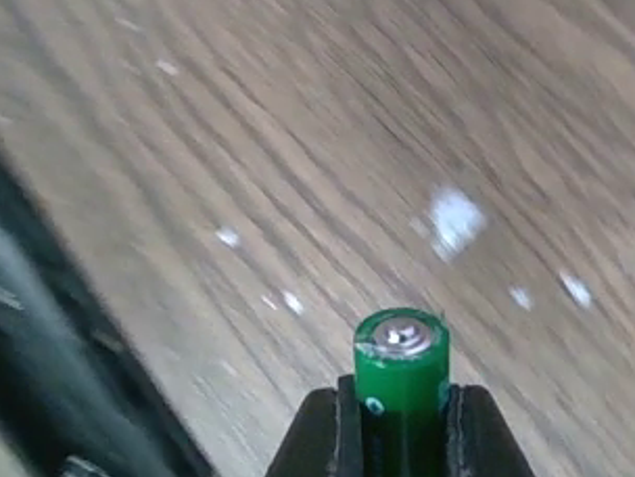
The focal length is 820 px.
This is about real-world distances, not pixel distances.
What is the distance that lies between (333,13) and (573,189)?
10.3 cm

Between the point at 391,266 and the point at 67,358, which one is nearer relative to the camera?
the point at 67,358

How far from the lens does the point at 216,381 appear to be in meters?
0.279

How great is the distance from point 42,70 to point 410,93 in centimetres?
14.8

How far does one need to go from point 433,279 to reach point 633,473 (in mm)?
80

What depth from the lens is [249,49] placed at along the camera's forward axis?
0.289 metres

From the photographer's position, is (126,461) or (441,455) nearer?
(441,455)

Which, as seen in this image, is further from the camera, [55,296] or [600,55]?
[600,55]

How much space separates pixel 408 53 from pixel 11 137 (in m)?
0.158

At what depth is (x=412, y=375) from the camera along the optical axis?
8.4 centimetres

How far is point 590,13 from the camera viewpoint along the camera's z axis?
24.4cm

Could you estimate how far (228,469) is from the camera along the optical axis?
10.77 inches

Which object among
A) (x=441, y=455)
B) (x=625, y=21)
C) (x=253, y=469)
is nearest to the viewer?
(x=441, y=455)

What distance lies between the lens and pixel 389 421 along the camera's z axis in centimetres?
8.7

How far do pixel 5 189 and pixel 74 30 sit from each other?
0.641 feet

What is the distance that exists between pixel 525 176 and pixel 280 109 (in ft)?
0.288

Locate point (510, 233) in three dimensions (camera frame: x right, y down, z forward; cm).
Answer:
(5.9, -0.2, 24.7)

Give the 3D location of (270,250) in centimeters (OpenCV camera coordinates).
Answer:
(-1.5, 0.3, 27.7)

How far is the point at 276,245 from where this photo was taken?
27.6cm

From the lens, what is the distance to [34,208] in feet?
0.478

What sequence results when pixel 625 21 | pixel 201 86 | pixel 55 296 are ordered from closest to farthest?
pixel 55 296, pixel 625 21, pixel 201 86

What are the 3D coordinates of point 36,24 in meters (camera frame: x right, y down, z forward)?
(-0.109, -0.084, 0.326)

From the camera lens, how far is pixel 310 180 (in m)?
0.274
